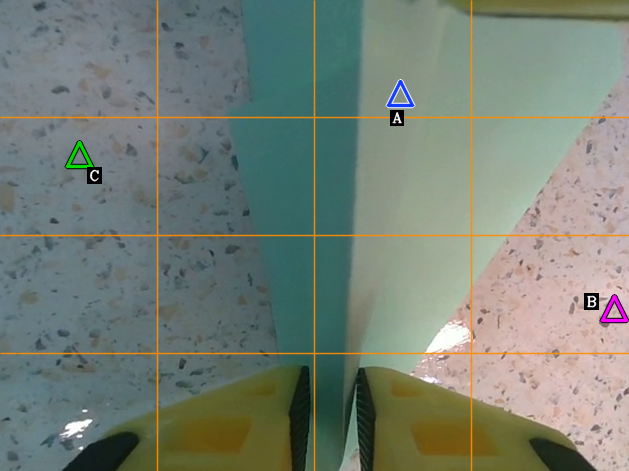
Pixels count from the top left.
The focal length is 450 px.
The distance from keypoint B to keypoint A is nine centimetres.
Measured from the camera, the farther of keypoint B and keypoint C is keypoint B.
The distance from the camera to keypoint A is ten centimetres.
